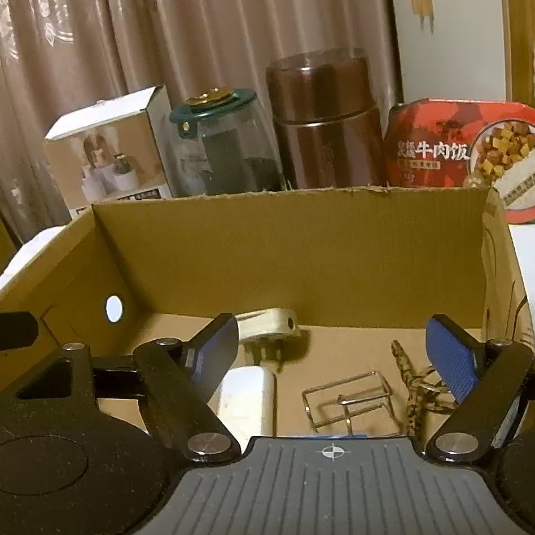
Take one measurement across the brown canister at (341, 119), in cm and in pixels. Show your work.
Physical size ≈ 10.9 cm
Endpoints: (275, 130), (378, 113)
Size in the image = √((378 − 275)² + (130 − 113)²) = 104 px
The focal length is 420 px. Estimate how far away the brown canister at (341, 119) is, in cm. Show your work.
Distance from the camera = focal length × physical size / size in the image = 420 × 10.9 / 104 = 44.0 cm
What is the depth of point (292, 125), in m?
0.421
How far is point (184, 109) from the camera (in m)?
0.448
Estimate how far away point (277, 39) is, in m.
1.232
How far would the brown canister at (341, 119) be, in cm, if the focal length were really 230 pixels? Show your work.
Distance from the camera = focal length × physical size / size in the image = 230 × 10.9 / 104 = 24.1 cm
